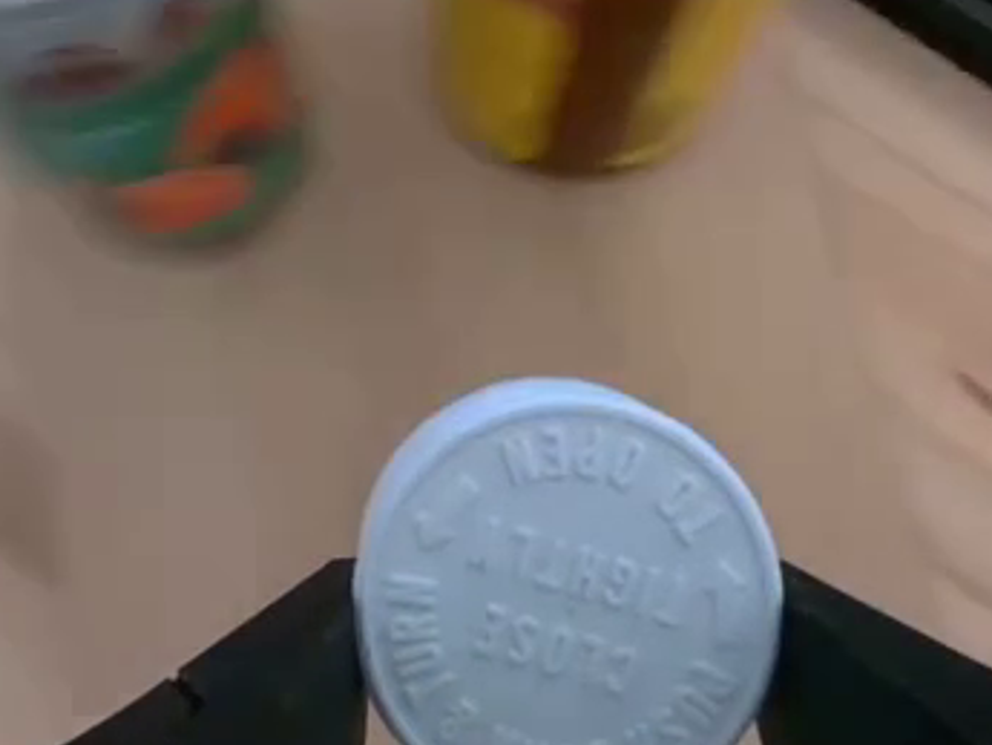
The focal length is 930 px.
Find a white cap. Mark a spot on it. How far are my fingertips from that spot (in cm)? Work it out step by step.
Where the fingertips would meet: pixel (567, 597), depth ≈ 10.9 cm
White cap: pixel (565, 582), depth ≈ 9.0 cm
Ahead = object depth − fingertip depth = 9.0 − 10.9 = -1.9 cm
Right of the fingertips ≈ -0.2 cm
Down from the fingertips ≈ -0.5 cm
Straight-line distance = √(ahead² + right² + down²) = √((-1.9)² + (-0.2)² + (-0.5)²) = 2.0 cm
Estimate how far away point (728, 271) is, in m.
0.226
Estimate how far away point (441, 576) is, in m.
0.090
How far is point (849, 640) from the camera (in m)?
0.082
